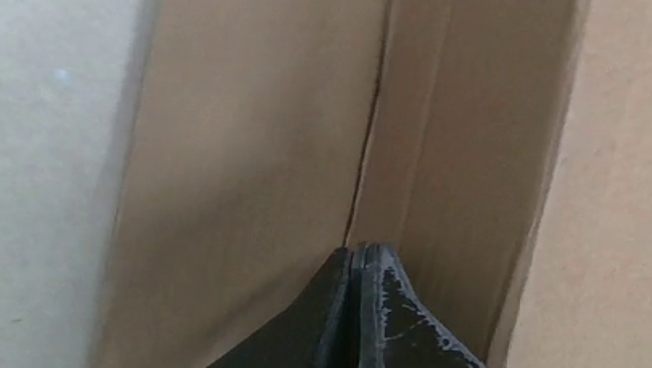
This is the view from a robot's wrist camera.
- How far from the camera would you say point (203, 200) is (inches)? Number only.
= 6.0
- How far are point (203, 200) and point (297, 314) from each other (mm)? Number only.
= 54
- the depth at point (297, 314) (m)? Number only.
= 0.104
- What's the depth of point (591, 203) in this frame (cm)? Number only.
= 13.0
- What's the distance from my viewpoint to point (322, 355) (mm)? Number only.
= 89
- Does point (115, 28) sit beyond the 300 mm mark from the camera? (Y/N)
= N
